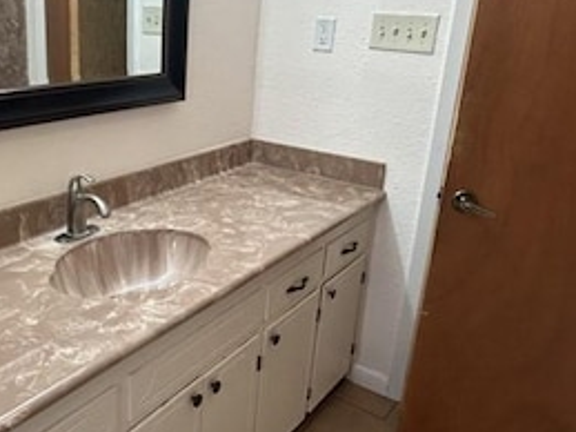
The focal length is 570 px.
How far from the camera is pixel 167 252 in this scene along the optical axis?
1.58 m

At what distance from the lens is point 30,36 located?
1.24m

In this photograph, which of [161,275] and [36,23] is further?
[161,275]

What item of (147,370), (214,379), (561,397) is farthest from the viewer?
(561,397)

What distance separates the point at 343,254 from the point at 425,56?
672 mm

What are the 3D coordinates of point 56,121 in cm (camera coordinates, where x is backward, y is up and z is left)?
(-136, 24, 60)

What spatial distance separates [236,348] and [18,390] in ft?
2.12

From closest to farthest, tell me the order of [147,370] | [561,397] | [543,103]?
1. [147,370]
2. [543,103]
3. [561,397]

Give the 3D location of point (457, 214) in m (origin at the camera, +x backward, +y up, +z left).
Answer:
(-1.78, 0.01, -0.44)

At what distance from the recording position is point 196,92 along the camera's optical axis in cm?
187

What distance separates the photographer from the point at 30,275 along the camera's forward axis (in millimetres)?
1219

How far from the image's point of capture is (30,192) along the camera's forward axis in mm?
1357

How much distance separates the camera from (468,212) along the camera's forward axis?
178 centimetres

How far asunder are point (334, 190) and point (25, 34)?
45.8 inches

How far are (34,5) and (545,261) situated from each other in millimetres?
1534

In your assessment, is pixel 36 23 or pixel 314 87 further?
pixel 314 87

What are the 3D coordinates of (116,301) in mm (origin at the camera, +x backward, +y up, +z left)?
(-1155, -178, 367)

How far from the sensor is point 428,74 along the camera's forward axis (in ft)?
6.30

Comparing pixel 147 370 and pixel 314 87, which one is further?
pixel 314 87

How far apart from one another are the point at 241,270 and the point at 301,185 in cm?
76

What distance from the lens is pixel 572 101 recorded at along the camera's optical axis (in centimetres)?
165

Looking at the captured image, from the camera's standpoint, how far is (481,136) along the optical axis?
170cm

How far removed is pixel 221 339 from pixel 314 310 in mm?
518
